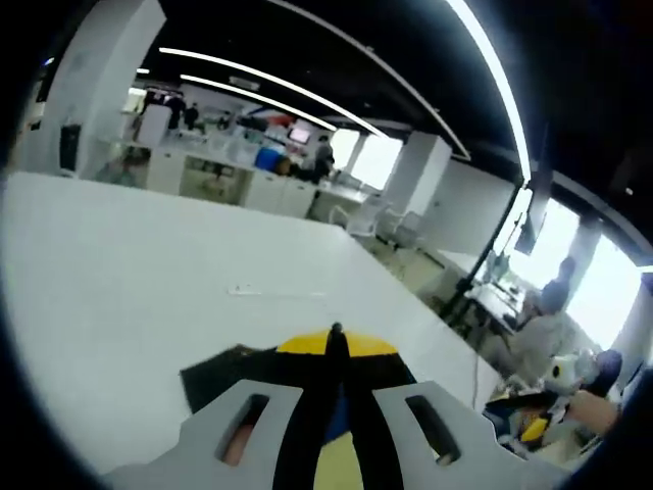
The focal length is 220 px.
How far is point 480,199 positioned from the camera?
4.043 meters

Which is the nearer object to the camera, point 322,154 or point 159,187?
point 159,187

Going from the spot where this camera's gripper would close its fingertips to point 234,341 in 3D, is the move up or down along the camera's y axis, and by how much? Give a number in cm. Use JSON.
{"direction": "down", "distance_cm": 14.5}

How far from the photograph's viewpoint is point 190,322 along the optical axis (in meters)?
0.332

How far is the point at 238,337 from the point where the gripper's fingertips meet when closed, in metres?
0.334

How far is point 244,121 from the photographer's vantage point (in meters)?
5.294

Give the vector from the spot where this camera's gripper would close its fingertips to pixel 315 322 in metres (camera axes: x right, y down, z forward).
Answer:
(-0.046, 0.153, 0.382)

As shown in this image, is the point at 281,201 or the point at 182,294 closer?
the point at 182,294

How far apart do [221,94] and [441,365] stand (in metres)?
7.099

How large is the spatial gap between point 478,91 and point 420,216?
98.75 inches

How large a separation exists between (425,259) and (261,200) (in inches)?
152.83

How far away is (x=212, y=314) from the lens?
1.244 feet

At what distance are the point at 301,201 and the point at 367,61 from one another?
2.419 metres

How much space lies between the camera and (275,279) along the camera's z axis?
601 millimetres

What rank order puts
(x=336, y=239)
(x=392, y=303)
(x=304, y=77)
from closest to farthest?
(x=392, y=303) < (x=336, y=239) < (x=304, y=77)

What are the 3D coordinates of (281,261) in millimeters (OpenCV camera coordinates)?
(-178, 74, 695)

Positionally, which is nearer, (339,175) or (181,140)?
(181,140)

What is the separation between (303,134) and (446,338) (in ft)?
17.771

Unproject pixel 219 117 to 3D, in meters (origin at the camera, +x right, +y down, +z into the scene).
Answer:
(-3.347, -3.513, 4.914)

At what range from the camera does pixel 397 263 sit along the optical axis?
3629mm

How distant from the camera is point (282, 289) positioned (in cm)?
57.0

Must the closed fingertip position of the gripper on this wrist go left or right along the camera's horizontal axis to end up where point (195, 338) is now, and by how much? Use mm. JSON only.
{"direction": "left", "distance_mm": 255}

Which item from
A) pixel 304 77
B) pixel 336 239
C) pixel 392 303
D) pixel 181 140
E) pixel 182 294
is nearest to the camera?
pixel 182 294

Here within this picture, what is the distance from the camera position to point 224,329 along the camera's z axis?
0.364 metres

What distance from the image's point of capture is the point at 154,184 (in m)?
1.543

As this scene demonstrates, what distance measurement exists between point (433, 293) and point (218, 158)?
290.7cm

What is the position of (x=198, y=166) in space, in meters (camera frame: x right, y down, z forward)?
(-2.835, -1.496, 3.663)
